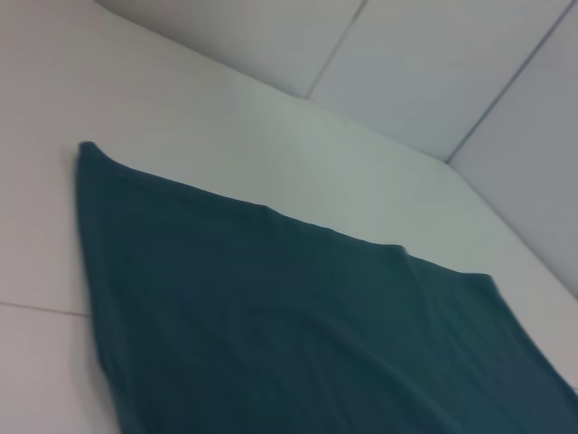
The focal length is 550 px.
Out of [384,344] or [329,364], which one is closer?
[329,364]

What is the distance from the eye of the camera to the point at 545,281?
2.911 feet

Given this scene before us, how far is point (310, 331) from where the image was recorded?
0.427 metres

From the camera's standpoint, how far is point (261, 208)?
542 mm

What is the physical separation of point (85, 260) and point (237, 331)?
4.38 inches

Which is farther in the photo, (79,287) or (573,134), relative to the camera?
(573,134)

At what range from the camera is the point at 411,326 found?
52.2cm

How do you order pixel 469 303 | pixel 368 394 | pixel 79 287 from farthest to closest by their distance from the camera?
pixel 469 303 > pixel 368 394 > pixel 79 287

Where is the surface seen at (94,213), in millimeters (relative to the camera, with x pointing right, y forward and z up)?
(-136, 397, 5)

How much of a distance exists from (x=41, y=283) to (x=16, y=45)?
0.325 meters

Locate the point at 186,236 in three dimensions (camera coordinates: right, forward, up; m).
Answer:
(-0.077, 0.437, -0.013)

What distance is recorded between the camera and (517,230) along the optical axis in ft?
3.383

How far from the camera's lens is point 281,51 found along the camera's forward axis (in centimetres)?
90.6

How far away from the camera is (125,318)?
1.093 feet

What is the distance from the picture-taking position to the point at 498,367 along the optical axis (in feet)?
1.814

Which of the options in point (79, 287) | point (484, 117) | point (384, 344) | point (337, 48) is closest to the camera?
point (79, 287)

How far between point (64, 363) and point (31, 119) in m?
0.246

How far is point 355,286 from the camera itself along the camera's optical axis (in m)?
0.524

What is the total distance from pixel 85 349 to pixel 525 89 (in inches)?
40.42

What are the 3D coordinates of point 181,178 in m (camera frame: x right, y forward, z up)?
(-0.095, 0.512, 0.039)

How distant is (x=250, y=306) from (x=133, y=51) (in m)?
0.441

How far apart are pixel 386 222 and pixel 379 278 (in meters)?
0.163
